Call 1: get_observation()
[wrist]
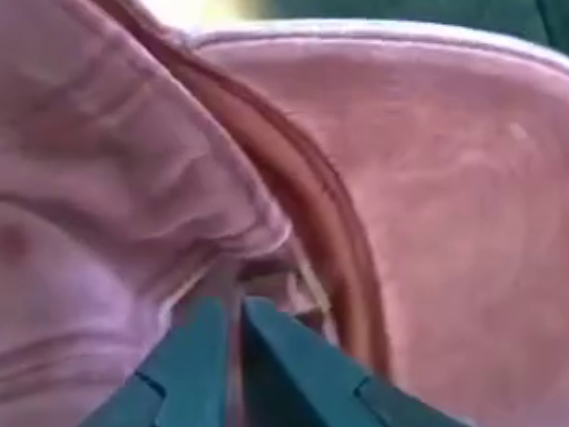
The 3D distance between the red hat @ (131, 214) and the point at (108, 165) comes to 1.3 centimetres.
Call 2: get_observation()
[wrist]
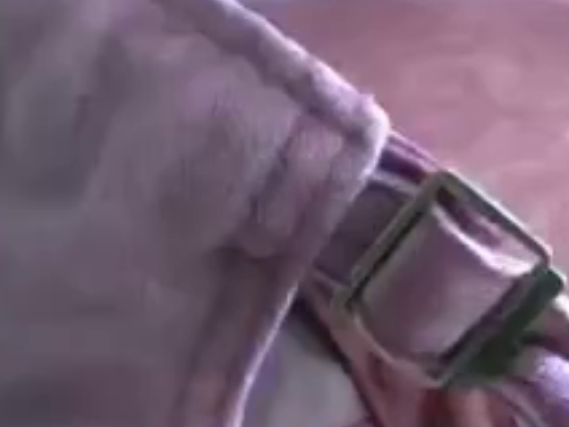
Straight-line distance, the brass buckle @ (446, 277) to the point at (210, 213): 2.7 centimetres.
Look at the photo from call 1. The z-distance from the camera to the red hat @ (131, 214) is 14.5 centimetres.
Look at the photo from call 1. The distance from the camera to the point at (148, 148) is 14.2 centimetres.
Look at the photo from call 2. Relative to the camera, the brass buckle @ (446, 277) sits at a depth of 9.4 centimetres.
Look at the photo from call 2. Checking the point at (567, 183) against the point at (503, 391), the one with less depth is the point at (503, 391).
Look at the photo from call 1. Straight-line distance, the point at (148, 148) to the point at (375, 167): 5.9 centimetres.
